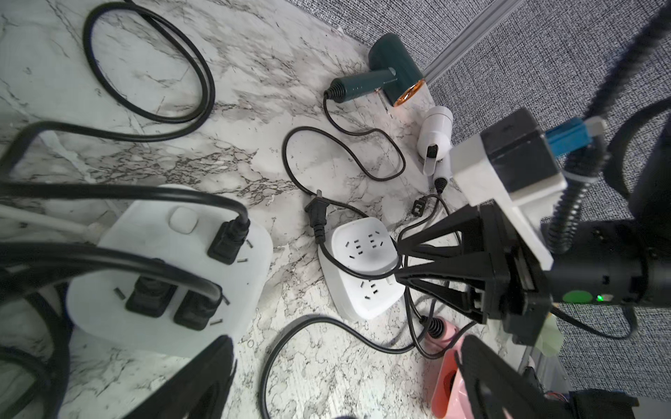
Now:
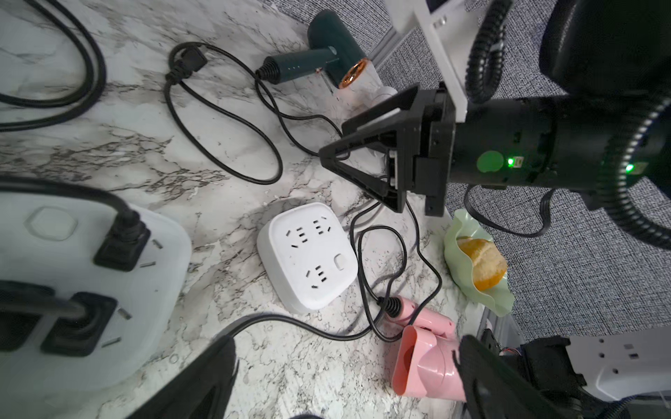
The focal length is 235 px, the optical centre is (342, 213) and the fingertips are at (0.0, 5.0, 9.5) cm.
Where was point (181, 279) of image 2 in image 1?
[265, 276]
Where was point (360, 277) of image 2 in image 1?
[406, 294]
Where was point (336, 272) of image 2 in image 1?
[386, 287]
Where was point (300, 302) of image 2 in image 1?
[353, 310]
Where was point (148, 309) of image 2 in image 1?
[241, 298]
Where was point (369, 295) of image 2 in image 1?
[413, 313]
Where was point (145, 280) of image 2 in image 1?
[240, 273]
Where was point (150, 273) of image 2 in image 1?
[243, 268]
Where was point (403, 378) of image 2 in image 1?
[443, 403]
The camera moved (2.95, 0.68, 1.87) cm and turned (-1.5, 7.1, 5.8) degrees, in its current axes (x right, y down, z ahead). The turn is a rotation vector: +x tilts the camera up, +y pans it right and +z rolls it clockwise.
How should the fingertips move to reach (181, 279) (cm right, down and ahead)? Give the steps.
Same point in image 1: (265, 276)
Lens distortion: small
With the camera's turn undone = (265, 276) rotated by (1.5, -7.1, -5.8) degrees = (239, 282)
Disparity in x = 239 - 181 = 58 px
Pixels from centre = 239 - 342 = -103 px
Depth = (focal length * move right - pixels from centre * move ahead) / disparity = (235 * 2.95 - (-103) * 1.87) / 58 = (693.25 - (-192.61)) / 58 = 885.86 / 58 = 15.3 cm
Right of the camera ≈ -10.5 cm
Down from the camera ≈ 4.0 cm
From the fingertips = (right, down, depth) - fingertips = (-10.5, 4.0, 15.3) - (0.0, 5.0, 9.5) = (-10.5, -1.0, 5.8) cm
Between the fingers? no
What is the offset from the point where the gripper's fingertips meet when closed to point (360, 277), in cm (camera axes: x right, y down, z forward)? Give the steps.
Same point in image 1: (406, 294)
Lens distortion: small
With the camera's turn undone = (406, 294) rotated by (1.5, -7.1, -5.8) degrees = (382, 280)
Disparity in x = 382 - 360 = 22 px
Pixels from centre = 382 - 342 = 40 px
Depth = (focal length * move right - pixels from centre * move ahead) / disparity = (235 * 2.95 - 40 * 1.87) / 22 = (693.25 - 74.8) / 22 = 618.45 / 22 = 28.1 cm
Right of the camera ≈ 2.2 cm
Down from the camera ≈ 7.2 cm
From the fingertips = (right, down, depth) - fingertips = (2.2, 7.2, 28.1) - (0.0, 5.0, 9.5) = (2.2, 2.2, 18.6) cm
Between the fingers? no
